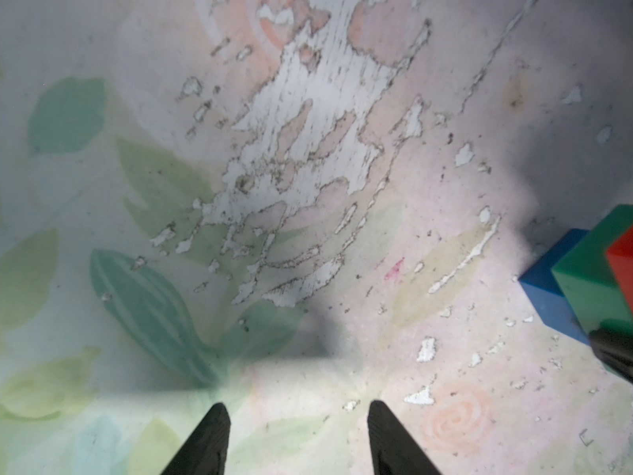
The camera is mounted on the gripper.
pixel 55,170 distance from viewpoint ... 74 mm.
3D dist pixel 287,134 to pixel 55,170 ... 70 mm.
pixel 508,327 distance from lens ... 128 mm.
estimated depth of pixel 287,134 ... 88 mm.
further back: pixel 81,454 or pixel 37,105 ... Pixel 81,454.
